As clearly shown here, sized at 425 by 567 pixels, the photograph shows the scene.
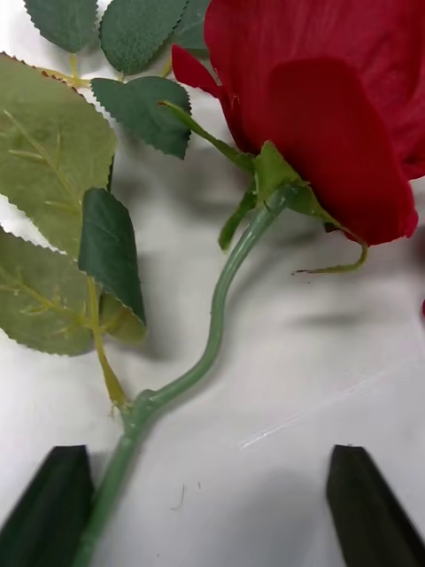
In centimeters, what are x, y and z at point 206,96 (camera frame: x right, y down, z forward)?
(-0.2, -8.1, 15.0)

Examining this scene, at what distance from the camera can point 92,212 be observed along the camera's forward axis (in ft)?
0.315

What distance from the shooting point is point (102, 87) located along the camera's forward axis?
0.115 metres

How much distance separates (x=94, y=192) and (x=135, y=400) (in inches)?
2.65

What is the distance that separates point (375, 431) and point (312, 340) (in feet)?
0.120

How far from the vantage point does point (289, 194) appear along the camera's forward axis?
0.106 meters

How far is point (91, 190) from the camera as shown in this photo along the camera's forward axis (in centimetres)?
9.9

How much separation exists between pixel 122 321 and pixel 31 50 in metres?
0.127

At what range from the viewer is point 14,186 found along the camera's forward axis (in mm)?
121

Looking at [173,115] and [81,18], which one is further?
[81,18]

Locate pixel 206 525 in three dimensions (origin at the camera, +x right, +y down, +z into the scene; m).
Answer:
(-0.001, 0.075, 0.106)

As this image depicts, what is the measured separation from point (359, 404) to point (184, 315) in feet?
0.223

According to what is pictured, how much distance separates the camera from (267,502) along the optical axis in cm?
10.9

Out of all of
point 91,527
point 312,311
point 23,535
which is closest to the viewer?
point 23,535

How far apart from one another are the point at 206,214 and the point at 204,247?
14mm

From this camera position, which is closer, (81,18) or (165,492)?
(165,492)

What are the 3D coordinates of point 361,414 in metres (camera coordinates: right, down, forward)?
(0.052, 0.045, 0.119)

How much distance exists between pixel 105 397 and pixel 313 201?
91 mm

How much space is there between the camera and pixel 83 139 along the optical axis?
0.116 metres

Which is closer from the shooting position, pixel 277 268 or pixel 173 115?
pixel 173 115

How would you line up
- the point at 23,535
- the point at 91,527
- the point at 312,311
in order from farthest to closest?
the point at 312,311, the point at 91,527, the point at 23,535

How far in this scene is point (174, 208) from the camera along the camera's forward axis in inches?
5.29

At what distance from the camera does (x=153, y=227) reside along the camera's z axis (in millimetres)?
132
